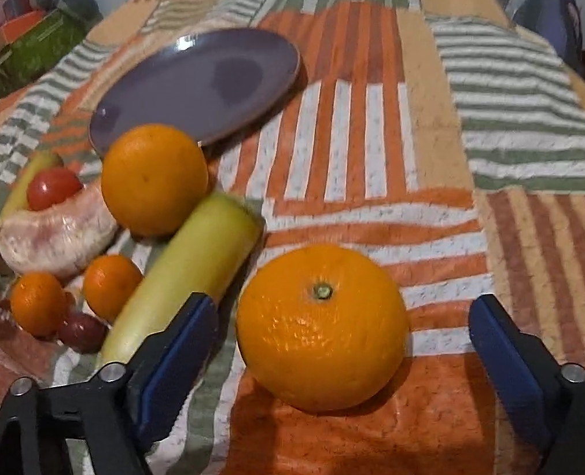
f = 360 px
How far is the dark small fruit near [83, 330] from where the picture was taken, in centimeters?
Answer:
15.8 cm
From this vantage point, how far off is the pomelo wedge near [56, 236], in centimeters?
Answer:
19.0 cm
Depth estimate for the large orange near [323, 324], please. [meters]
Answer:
0.117 m
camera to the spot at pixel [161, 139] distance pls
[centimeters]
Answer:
18.0 cm
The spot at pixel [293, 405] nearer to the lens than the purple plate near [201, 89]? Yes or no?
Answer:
yes
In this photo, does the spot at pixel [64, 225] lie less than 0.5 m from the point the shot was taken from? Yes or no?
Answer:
yes
